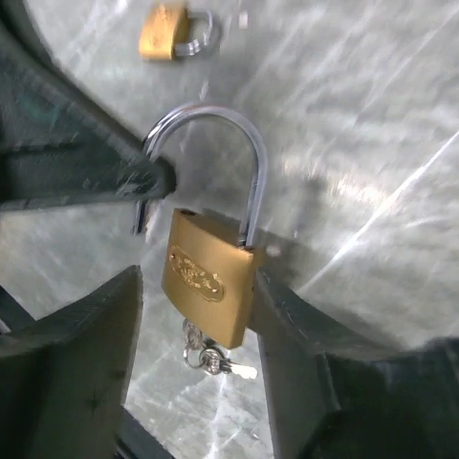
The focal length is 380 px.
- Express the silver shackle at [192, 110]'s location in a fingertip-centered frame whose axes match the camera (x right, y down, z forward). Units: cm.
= (-0.2, -6.5, 0.0)
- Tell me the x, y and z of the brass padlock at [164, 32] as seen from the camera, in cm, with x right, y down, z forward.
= (-3.1, -12.8, 24.7)
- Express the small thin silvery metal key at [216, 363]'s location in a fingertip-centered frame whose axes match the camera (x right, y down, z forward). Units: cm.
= (0.8, 5.7, 6.0)
